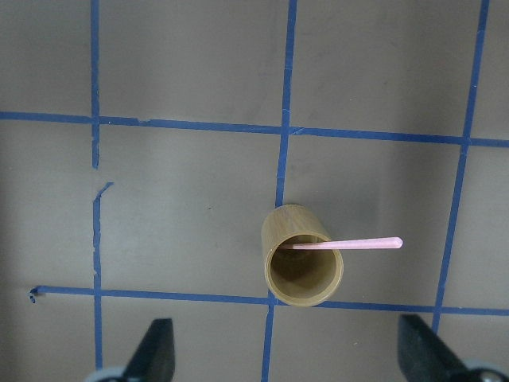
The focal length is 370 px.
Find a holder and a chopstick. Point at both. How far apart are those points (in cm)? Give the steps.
Holder: pixel (302, 267), depth ≈ 46.7 cm
Chopstick: pixel (350, 244), depth ≈ 33.8 cm
Gap in the image plane ≈ 5.6 cm
Depth gap = 46.7 - 33.8 = 12.9 cm
Total distance = √(gap in the image plane² + depth gap²) = √(5.6² + 12.9²) = 14.1 cm
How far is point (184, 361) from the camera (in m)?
0.538
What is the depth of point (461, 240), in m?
0.507
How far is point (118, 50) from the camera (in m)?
0.461
